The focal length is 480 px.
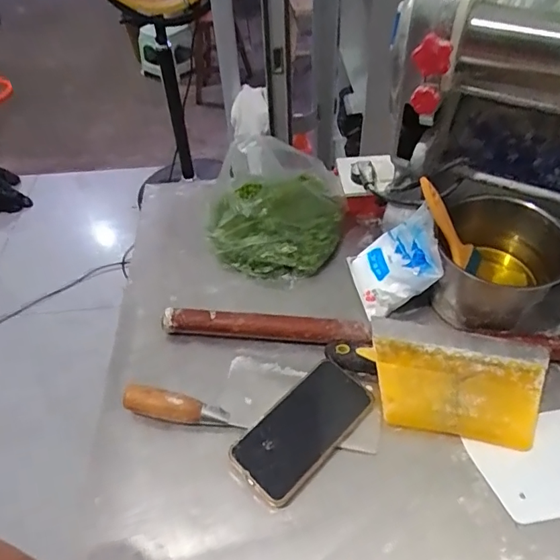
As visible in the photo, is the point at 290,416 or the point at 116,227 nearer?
the point at 290,416

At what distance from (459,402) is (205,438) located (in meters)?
0.278

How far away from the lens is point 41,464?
1547mm

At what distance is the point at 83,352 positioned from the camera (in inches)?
63.21

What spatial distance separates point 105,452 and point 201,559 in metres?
0.156

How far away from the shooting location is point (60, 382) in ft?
5.261

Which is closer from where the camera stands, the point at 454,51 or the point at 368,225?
the point at 454,51

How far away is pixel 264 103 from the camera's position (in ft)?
3.282

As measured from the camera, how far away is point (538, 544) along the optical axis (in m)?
0.450

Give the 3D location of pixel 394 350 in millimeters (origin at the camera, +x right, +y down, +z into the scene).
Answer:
(134, 83, 568)

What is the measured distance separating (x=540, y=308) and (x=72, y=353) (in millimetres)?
1428

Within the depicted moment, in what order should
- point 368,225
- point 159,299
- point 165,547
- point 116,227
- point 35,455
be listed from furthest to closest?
point 116,227, point 35,455, point 368,225, point 159,299, point 165,547

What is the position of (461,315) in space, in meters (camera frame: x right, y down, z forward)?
(0.222, 0.044, 0.590)

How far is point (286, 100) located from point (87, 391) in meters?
1.176

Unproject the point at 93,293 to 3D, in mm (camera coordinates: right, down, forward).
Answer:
(-636, 47, 1663)

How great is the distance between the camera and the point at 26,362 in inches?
63.13

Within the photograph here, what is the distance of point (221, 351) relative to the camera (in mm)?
605

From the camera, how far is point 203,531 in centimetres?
46.8

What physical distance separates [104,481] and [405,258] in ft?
1.422

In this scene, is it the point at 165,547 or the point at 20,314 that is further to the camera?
the point at 20,314

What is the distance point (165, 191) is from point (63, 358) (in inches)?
40.80

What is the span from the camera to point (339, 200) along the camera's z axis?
68.9 centimetres

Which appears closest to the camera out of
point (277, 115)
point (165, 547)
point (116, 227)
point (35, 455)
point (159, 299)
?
point (165, 547)
